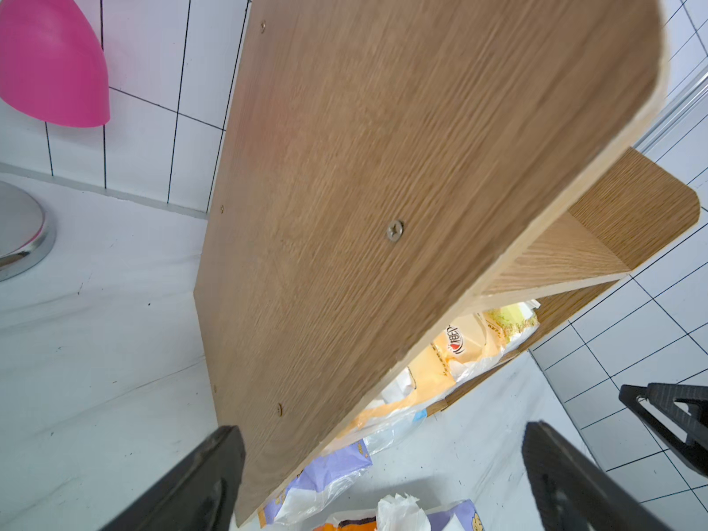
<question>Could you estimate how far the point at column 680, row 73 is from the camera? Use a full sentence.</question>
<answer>Along the camera's viewing axis, the point at column 680, row 73 is 555mm out.</answer>
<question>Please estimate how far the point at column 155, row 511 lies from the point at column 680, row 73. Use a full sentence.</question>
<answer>The actual distance between the point at column 155, row 511 and the point at column 680, row 73 is close to 940mm.</answer>
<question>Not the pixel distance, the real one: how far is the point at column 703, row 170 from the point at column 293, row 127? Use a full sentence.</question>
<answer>The real-world distance between the point at column 703, row 170 and the point at column 293, row 127 is approximately 833mm.</answer>
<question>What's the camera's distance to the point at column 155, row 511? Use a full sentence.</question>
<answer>The point at column 155, row 511 appears at a camera distance of 66mm.</answer>
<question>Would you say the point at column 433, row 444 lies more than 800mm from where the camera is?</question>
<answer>no</answer>
